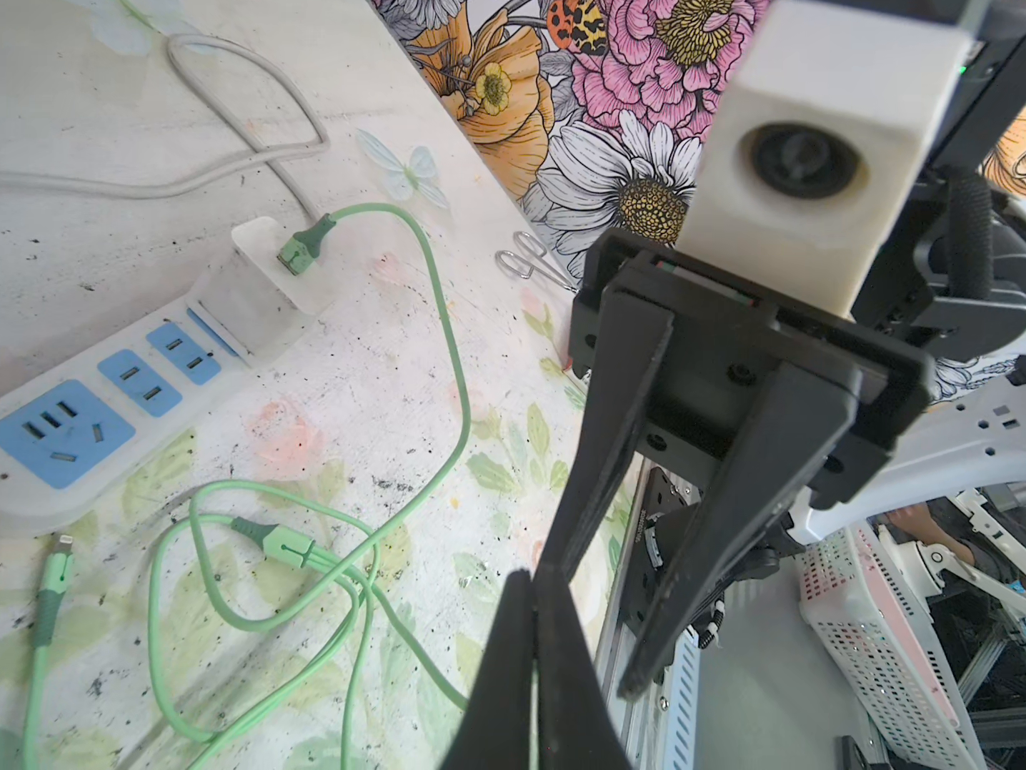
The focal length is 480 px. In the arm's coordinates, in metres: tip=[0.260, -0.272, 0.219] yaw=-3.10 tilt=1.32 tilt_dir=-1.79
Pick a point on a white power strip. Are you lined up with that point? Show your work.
White power strip: at (43, 450)
Where the gripper would land if it went straight down: (182, 706)
Offset right in the picture ≈ -0.091 m
Offset up in the picture ≈ 0.071 m
Picture right, in the arm's axes = (cos(yaw), sin(yaw)) = (cos(-3.10), sin(-3.10)) = (-0.999, -0.042)
Picture up, in the arm's axes = (-sin(yaw), cos(yaw)) = (0.042, -0.999)
Move = offset right × picture right + offset up × picture up = -0.091 × (-0.999, -0.042) + 0.071 × (0.042, -0.999) = (0.094, -0.067) m
New position = tip + move = (0.260, -0.272) + (0.094, -0.067) = (0.354, -0.339) m
Distance to move = √(0.094² + (-0.067)²) = 0.115 m
Lined up (within 0.02 m)? 0.115 ≥ 0.02, so no
